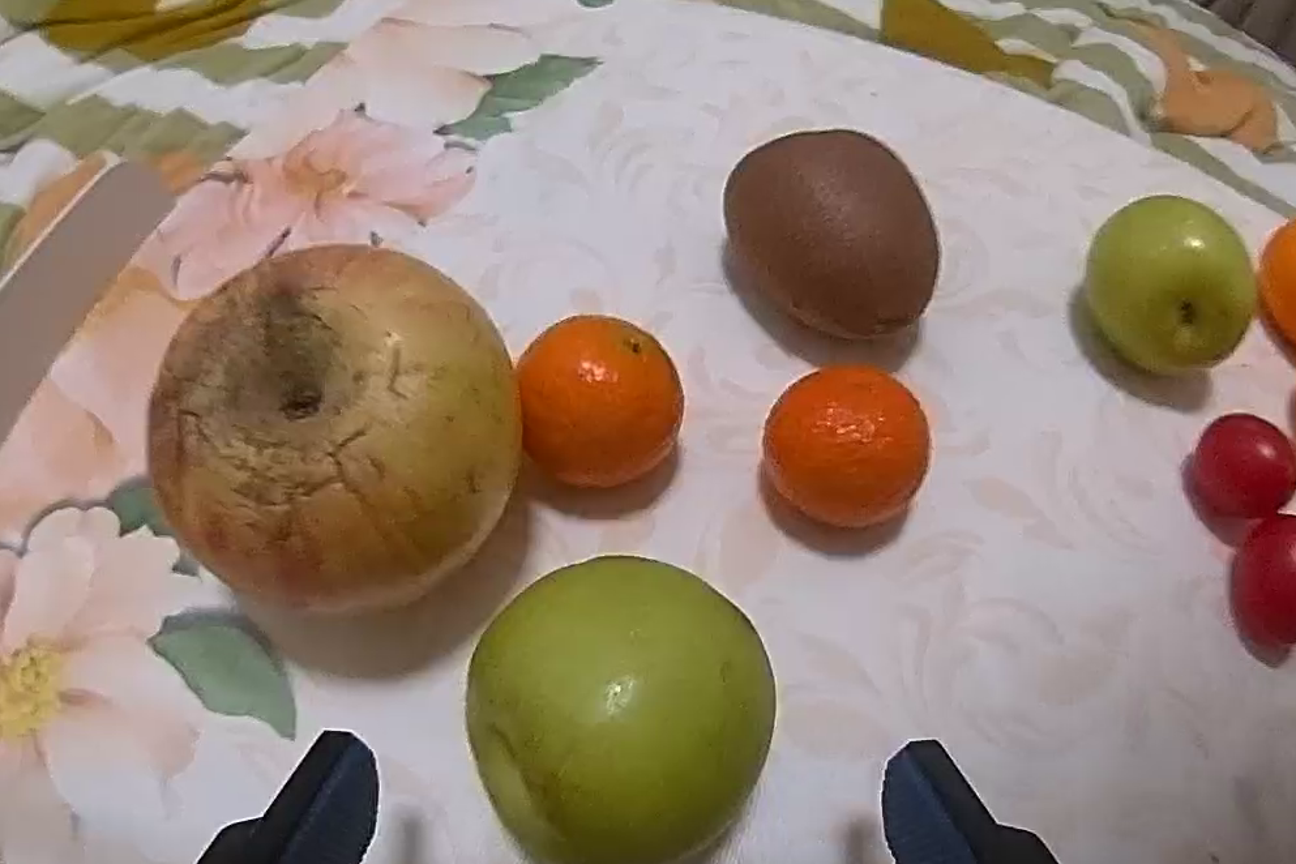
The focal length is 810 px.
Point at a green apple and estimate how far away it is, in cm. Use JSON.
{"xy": [621, 710], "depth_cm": 11.0}
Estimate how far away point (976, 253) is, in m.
0.224
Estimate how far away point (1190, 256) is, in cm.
16.9
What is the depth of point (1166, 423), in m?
0.197
